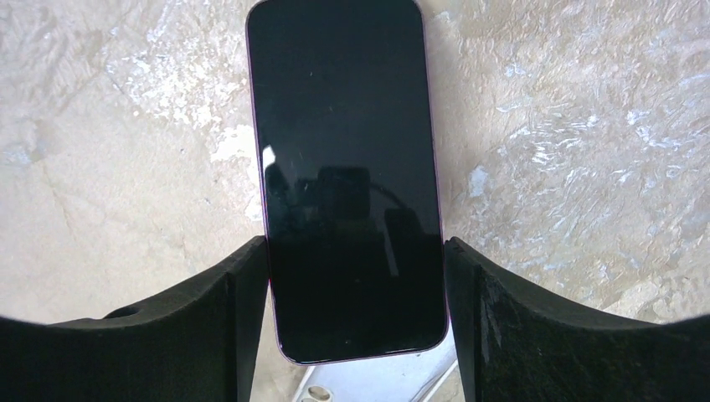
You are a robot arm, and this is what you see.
Could you estimate how far the spot at 524,241 is from the camera, in cm? Return JSON. -> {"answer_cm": 18.3}
The spot at 528,239 — depth, in cm? Return JSON. -> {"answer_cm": 18.2}
Quick one: how much further out is the spot at 195,141 than the spot at 616,213, in cm? Return JSON. -> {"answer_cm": 3.0}
Please report the distance between the lens and the spot at 655,71. Use cm. Return JSON. -> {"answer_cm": 14.2}
Along the optical axis, what's the offset from the spot at 532,311 to the spot at 422,50, in cm? Return JSON. -> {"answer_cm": 6.5}
